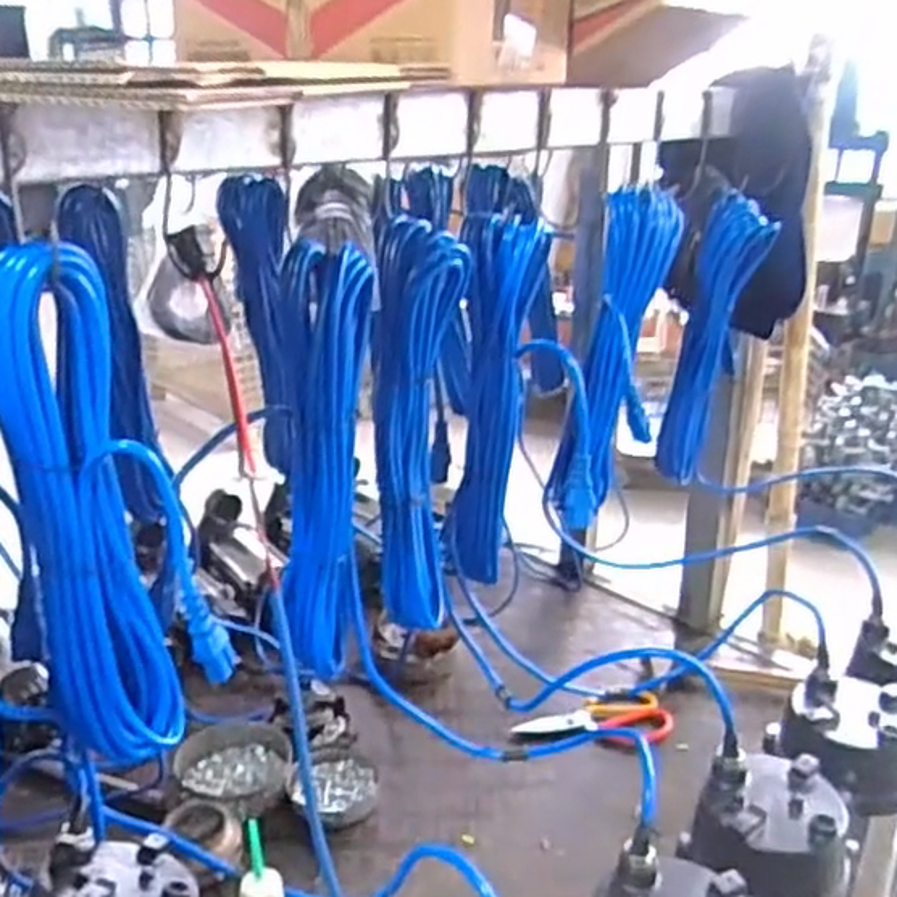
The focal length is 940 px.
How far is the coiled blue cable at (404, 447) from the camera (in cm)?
78.5
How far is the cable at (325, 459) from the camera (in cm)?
74.9
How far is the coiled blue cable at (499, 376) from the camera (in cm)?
87.4
